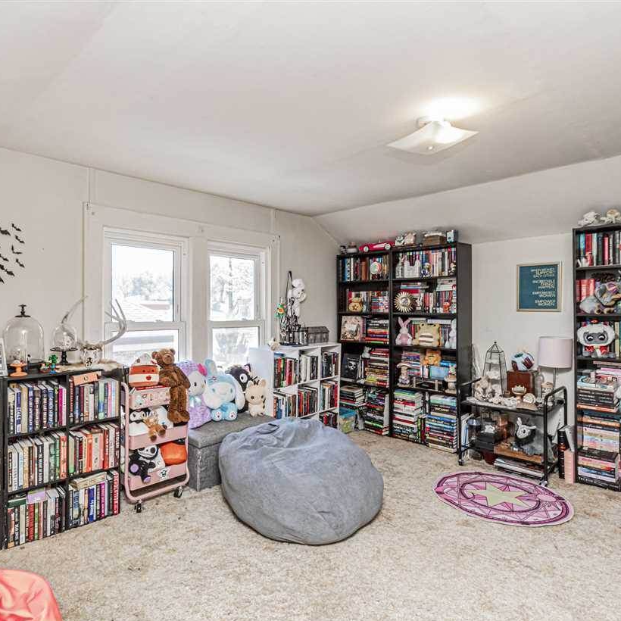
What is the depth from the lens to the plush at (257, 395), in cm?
330.0
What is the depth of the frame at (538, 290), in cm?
325.0
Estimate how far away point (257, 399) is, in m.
3.230
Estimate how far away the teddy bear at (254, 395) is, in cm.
330.0
